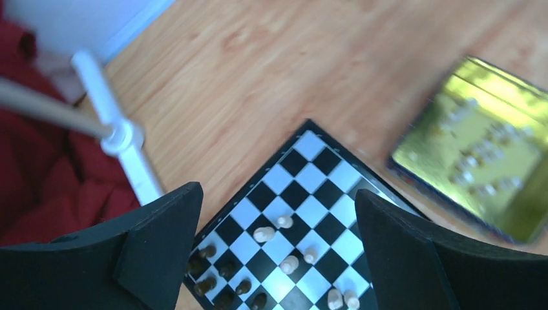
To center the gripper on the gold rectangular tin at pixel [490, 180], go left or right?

right

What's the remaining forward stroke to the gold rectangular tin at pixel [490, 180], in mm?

~108 millimeters

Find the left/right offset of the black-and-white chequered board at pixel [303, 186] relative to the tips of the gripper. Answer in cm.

right by 3.1 centimeters

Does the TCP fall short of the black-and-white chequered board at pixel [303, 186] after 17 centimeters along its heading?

no

